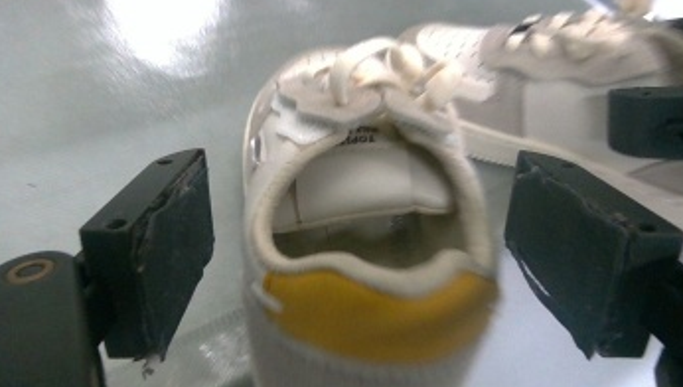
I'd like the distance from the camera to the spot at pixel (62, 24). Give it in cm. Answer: 21.4 cm.
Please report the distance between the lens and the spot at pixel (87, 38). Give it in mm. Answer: 211 mm.
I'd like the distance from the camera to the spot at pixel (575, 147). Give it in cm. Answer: 16.2 cm.
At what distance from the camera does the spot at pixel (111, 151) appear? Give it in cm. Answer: 17.6 cm.
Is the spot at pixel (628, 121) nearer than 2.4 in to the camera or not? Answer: No.
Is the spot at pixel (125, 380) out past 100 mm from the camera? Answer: Yes.
